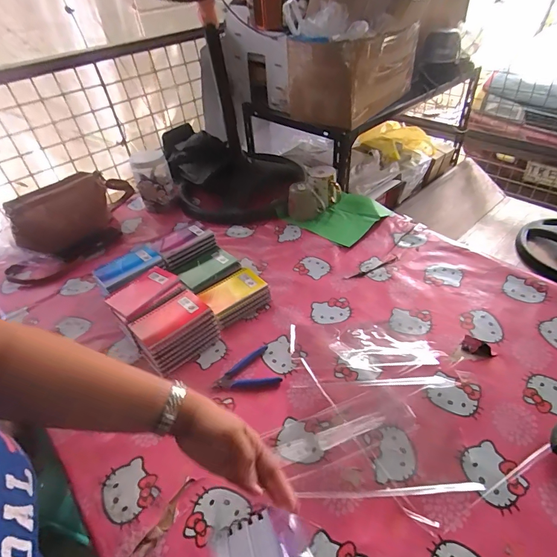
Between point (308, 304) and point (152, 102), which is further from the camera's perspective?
point (152, 102)

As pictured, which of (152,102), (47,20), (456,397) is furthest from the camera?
(47,20)

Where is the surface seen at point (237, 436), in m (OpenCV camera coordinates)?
(-0.044, 0.172, 0.395)

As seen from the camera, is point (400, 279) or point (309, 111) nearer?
point (400, 279)

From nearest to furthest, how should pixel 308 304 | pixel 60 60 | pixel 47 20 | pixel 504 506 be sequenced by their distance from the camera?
pixel 504 506 < pixel 308 304 < pixel 60 60 < pixel 47 20

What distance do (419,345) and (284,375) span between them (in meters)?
0.254

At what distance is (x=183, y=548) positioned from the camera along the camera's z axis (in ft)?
1.547

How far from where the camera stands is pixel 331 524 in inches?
18.45

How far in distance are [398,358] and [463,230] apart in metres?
1.033

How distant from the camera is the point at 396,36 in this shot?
98.1 cm

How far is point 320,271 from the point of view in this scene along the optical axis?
33.50 inches

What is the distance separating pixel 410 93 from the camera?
49.82 inches

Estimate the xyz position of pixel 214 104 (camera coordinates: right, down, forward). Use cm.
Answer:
(-20.6, -56.5, 121.9)

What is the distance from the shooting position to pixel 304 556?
17.59 inches

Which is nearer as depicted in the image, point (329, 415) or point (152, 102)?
point (329, 415)

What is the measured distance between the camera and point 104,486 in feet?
1.765

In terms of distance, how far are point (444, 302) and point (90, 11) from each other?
1994 millimetres

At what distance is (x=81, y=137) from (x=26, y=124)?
0.130 meters

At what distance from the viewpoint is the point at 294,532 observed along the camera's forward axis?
465mm

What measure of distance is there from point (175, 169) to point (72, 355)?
33.89 inches

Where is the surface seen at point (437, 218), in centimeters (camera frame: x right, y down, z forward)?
(64.8, -24.1, 147.1)

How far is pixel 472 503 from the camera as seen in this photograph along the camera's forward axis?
0.467m

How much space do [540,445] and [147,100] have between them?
1.271 meters
